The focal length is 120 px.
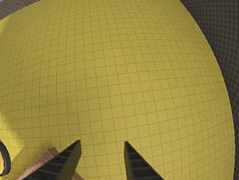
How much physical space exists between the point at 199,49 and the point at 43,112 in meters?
0.41

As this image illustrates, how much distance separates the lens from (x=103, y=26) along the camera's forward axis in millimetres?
274

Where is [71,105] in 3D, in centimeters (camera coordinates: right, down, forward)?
(-8.9, 2.7, 21.1)

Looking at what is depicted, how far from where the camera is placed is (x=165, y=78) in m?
0.24

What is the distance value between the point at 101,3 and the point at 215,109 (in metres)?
0.42

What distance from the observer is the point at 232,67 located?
25.6cm

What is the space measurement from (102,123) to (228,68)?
1.319ft

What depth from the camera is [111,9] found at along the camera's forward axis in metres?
0.30

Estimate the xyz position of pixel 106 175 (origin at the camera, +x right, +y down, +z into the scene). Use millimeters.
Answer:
(-21, 150, 178)

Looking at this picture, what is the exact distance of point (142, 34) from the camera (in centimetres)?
27.3

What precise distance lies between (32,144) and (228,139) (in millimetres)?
467

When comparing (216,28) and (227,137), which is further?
(216,28)

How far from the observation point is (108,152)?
0.19 meters

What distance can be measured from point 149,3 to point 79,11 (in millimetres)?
220

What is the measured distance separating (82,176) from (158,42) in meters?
0.33

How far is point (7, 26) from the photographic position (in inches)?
10.93

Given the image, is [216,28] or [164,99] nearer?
[164,99]

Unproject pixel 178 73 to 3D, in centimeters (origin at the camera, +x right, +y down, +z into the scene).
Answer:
(13.0, -3.7, 24.8)

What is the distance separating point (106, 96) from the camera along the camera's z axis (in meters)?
0.22

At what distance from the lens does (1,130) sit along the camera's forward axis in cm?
17.8
